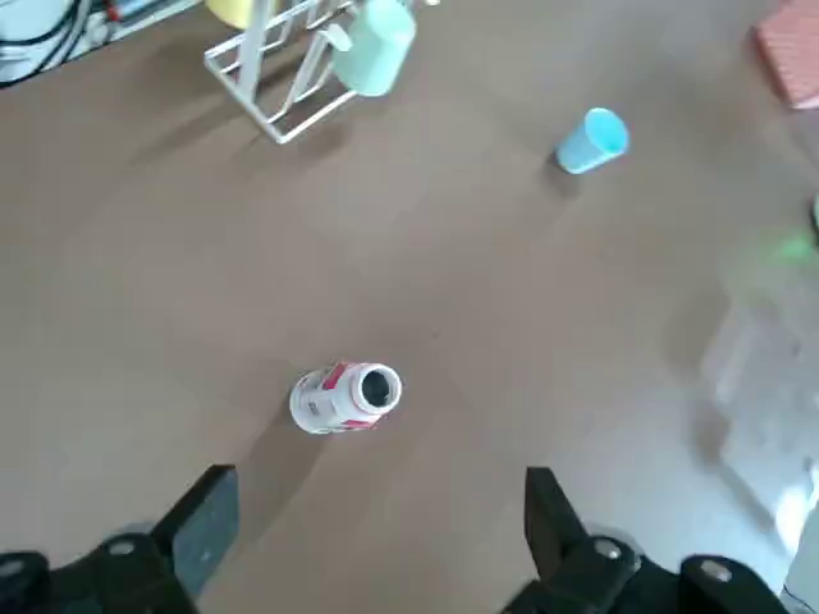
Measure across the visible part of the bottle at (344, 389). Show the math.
Physical size ≈ 5.6 cm
Opposite edges: (341, 364), (350, 430)
Apparent size = √((350 - 341)² + (430 - 364)²) = 67 px
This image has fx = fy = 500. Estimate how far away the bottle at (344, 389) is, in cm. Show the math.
Distance = focal length × physical size / apparent size = 500 × 5.6 / 67 = 41.8 cm
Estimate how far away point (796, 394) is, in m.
0.911
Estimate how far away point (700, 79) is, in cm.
101.4
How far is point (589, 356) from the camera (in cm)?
72.6
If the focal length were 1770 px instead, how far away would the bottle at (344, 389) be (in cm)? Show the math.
Distance = focal length × physical size / apparent size = 1770 × 5.6 / 67 = 147.9 cm
